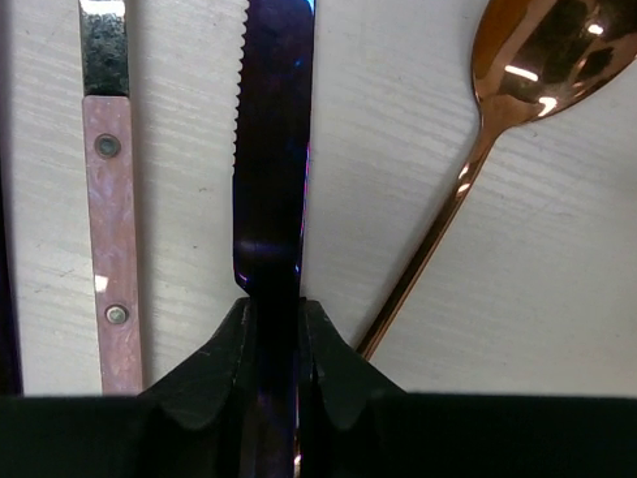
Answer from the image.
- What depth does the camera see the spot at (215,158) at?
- About 13.7 centimeters from the camera.
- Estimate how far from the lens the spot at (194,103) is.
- Looks like 13.3 centimeters.
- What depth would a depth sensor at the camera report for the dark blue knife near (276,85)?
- 13.1 centimeters or so.
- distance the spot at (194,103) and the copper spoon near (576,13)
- It's about 9.1 centimeters.
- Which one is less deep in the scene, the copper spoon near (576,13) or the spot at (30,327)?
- The nearer one is the copper spoon near (576,13).
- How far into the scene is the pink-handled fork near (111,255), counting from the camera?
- It's roughly 13.6 centimeters from the lens.
